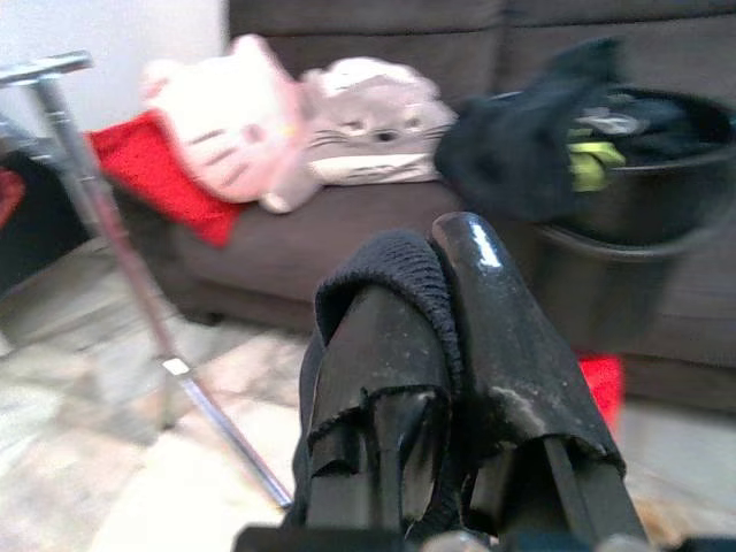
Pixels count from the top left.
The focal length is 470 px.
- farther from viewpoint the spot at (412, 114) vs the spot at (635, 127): The spot at (412, 114).
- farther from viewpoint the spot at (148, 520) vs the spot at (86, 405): The spot at (86, 405).
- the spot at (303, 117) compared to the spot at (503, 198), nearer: The spot at (503, 198).
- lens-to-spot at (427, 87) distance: 101.9 cm.
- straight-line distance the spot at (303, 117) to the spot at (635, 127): 82.7 cm.
